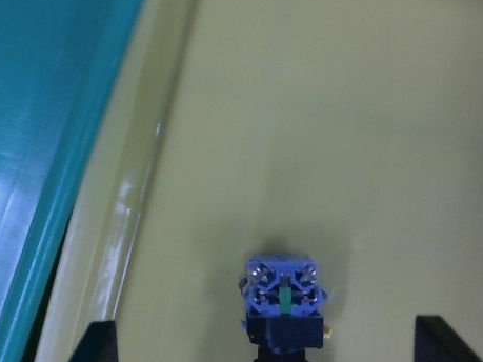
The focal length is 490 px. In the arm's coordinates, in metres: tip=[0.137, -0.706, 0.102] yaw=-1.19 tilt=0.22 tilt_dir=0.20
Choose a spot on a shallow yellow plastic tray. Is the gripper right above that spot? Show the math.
Shallow yellow plastic tray: at (342, 73)
Spot straight below the gripper: (249, 296)
Offset right in the image ≈ 0.052 m
Offset up in the image ≈ 0.106 m
Image right, in the arm's axes = (cos(yaw), sin(yaw)) = (cos(-1.19), sin(-1.19)) = (0.372, -0.928)
Image up, in the arm's axes = (-sin(yaw), cos(yaw)) = (0.928, 0.372)
Move = offset right × image right + offset up × image up = 0.052 × (0.372, -0.928) + 0.106 × (0.928, 0.372) = (0.118, -0.009) m
Target = tip + move = (0.137, -0.706) + (0.118, -0.009) = (0.255, -0.715) m
Length of the move = √(0.118² + (-0.009)²) = 0.118 m
Lined up (within 0.02 m)? 0.118 ≥ 0.02, so no
